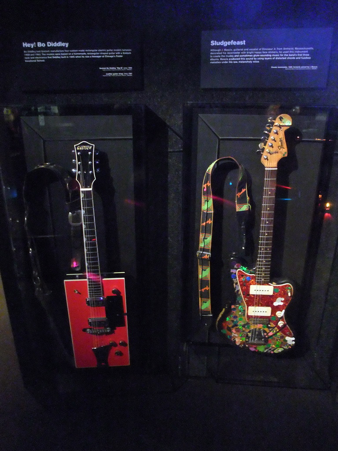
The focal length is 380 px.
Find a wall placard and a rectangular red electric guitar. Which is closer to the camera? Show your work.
Wall placard: pixel (265, 58), depth ≈ 151.6 cm
Rectangular red electric guitar: pixel (95, 289), depth ≈ 170.8 cm
Compare the depths: 151.6 < 170.8
Closer to the camera: wall placard
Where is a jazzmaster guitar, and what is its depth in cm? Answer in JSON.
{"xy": [256, 283], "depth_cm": 168.3}
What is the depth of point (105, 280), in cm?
170.2
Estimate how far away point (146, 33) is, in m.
1.542
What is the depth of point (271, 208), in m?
1.617
